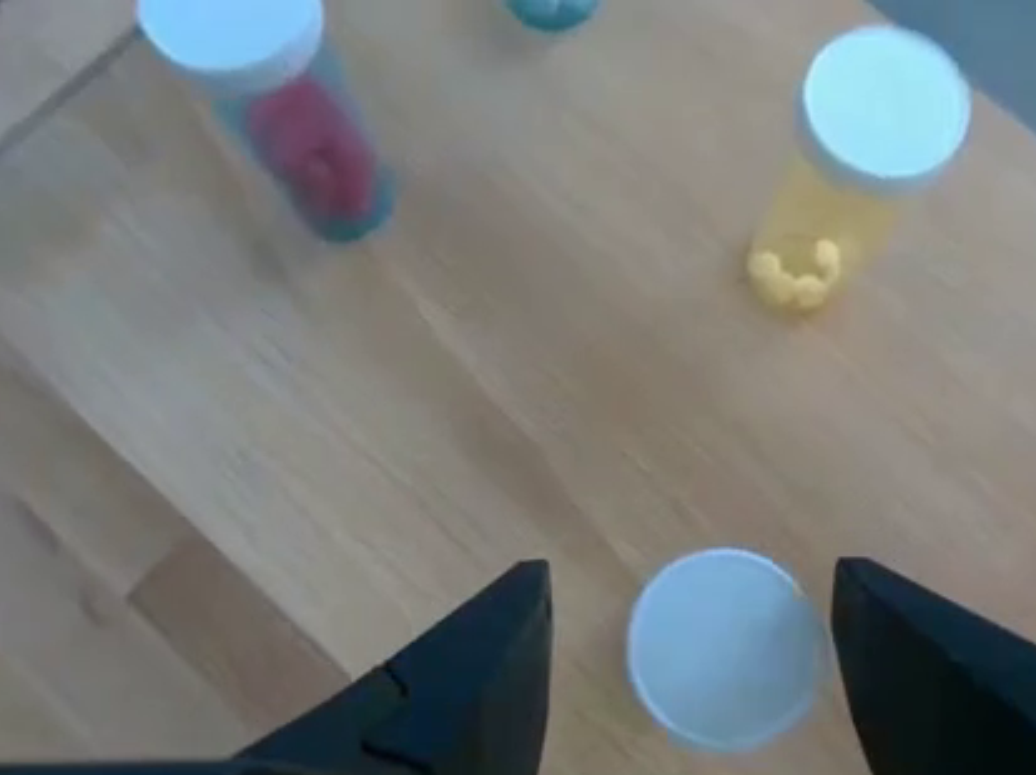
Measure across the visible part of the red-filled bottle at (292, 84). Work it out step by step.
True span ≈ 2.1 cm
Opposite edges: (236, 133), (331, 51)
Span in the image = √((331 − 236)² + (133 − 51)²) = 125 px
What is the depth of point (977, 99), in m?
0.196
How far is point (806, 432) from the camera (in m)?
0.182
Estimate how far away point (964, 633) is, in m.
0.081
